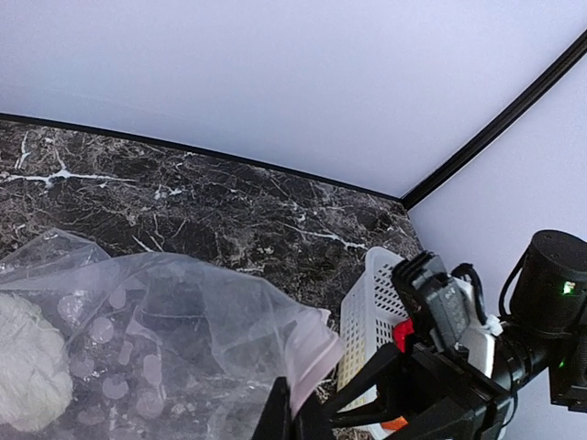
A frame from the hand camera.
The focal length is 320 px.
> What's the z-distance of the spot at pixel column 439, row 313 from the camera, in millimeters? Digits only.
141
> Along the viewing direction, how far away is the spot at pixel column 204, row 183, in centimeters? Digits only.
46.2
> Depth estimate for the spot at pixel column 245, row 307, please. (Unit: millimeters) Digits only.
359
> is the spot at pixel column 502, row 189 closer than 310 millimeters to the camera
no
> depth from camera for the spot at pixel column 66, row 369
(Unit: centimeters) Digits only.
22.1
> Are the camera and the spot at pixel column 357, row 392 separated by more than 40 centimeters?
no
